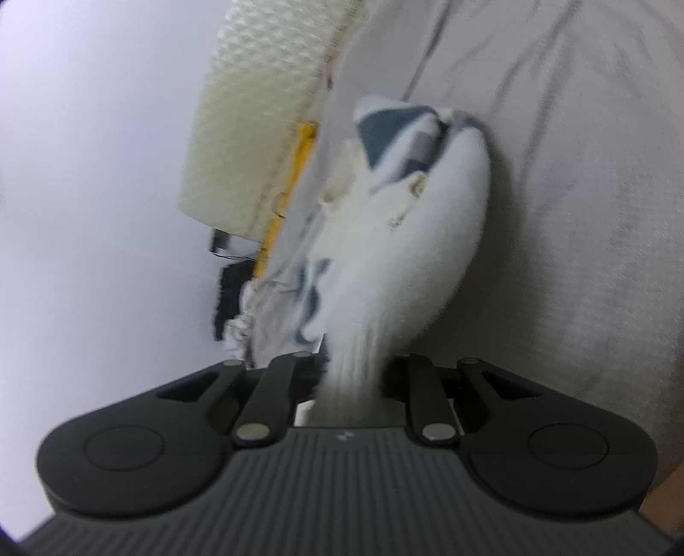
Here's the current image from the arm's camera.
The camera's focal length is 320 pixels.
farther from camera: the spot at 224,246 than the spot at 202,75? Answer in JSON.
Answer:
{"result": true}
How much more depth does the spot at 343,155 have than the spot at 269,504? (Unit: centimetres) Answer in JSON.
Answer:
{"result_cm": 65.4}
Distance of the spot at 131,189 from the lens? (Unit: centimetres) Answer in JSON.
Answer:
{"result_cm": 119.4}
